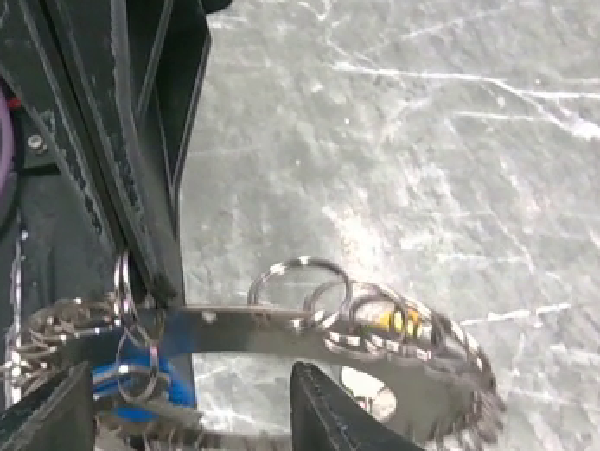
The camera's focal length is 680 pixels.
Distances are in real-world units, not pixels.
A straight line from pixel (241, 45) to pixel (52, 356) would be 15 in long.
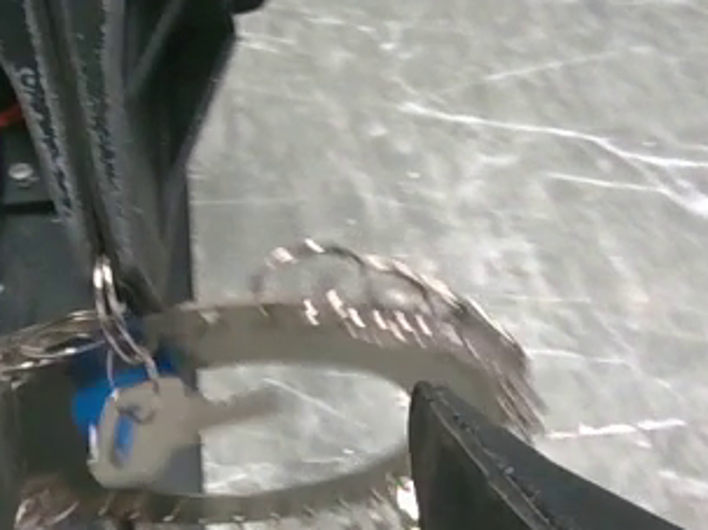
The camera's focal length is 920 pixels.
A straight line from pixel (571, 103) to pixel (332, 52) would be 5 in long.
